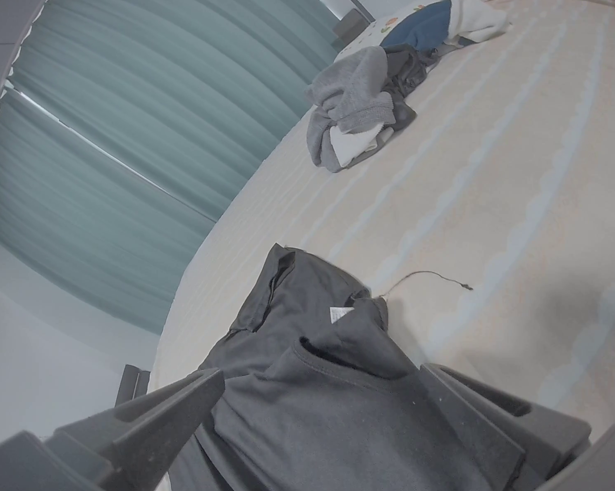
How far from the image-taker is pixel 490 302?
0.106m

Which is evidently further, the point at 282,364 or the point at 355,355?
the point at 282,364

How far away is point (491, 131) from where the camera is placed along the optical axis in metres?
0.161

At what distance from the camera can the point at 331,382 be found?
145 millimetres

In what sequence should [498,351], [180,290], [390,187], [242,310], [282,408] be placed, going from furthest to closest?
[180,290], [242,310], [390,187], [282,408], [498,351]

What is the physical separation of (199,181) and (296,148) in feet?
3.408

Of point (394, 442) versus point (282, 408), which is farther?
point (282, 408)

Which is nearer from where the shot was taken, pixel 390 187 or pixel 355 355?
pixel 355 355

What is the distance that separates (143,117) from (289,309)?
1659mm

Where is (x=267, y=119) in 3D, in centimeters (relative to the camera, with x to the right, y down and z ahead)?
(-26.8, -84.4, 132.4)

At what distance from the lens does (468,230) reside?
0.142 m

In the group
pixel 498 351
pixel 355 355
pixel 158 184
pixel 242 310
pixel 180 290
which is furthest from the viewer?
pixel 158 184

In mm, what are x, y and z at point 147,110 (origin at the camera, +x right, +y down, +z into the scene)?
(-1047, -907, 1092)

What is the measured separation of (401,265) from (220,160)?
1.526 m

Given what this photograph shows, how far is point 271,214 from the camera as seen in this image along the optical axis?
512 millimetres

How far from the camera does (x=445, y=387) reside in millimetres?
63

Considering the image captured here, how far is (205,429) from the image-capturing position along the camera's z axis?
221 millimetres

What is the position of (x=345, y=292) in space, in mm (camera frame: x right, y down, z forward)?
(35, 43, 190)

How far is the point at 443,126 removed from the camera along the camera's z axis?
0.723 ft

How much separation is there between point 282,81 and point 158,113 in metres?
0.835

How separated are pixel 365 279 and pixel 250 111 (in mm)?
1479

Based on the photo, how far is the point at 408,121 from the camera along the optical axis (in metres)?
0.276

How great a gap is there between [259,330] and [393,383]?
205 mm
